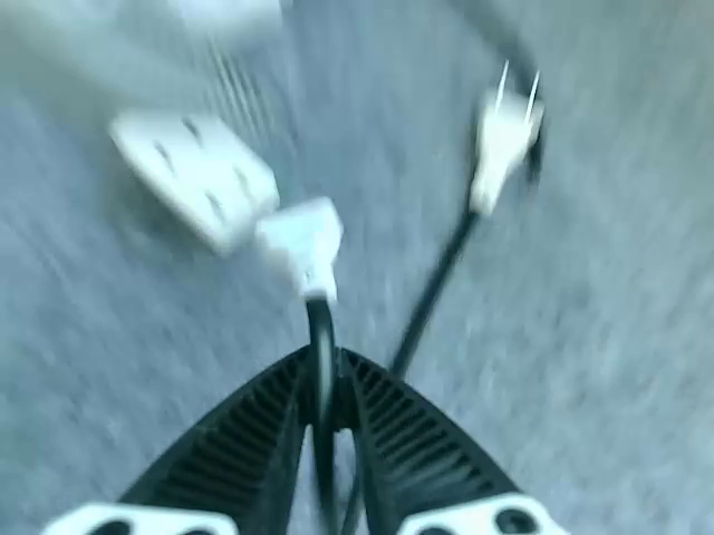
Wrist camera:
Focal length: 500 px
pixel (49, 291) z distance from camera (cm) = 17
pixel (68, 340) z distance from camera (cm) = 17
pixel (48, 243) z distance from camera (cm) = 17
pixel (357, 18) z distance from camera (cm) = 21
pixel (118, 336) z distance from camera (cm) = 17
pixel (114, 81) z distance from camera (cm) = 19
